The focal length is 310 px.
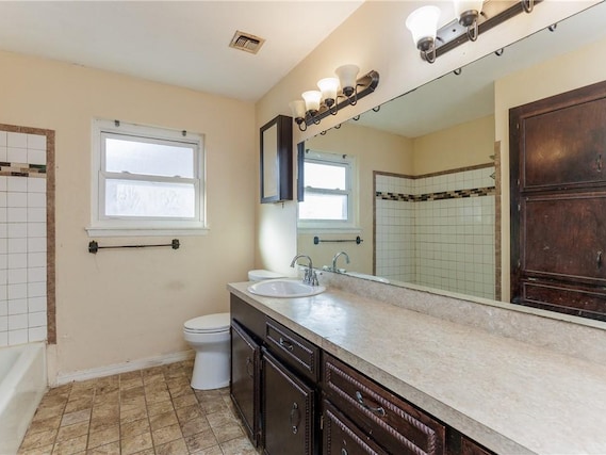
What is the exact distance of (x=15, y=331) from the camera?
2.25 m

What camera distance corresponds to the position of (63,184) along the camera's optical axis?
2.39m

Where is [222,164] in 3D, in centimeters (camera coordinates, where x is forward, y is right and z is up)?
(300, -77, 60)

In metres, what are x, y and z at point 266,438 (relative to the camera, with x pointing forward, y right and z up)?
(1.52, -0.17, -1.02)

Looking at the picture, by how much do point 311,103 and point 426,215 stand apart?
1090 millimetres

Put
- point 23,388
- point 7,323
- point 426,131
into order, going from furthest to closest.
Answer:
point 7,323
point 23,388
point 426,131

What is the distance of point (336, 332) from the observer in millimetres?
1149

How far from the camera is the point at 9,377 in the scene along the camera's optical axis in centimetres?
184

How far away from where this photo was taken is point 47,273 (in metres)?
2.34

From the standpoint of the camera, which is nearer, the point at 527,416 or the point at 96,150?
the point at 527,416

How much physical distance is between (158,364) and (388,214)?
2.36m

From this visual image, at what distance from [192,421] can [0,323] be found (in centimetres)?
154

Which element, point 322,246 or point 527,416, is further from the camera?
point 322,246

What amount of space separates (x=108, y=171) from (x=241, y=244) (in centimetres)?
128

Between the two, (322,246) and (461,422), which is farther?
(322,246)

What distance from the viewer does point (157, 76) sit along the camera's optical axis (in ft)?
8.57

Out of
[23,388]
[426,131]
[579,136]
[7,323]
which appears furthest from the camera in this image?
[7,323]

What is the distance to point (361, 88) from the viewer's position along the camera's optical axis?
1.78m

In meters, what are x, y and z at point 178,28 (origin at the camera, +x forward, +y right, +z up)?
(2.01, -0.79, 1.27)

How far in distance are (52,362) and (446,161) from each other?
9.84ft

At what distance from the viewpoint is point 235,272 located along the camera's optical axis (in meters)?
3.08

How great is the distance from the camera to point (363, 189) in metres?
1.87

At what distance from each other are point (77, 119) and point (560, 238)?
3.07 meters
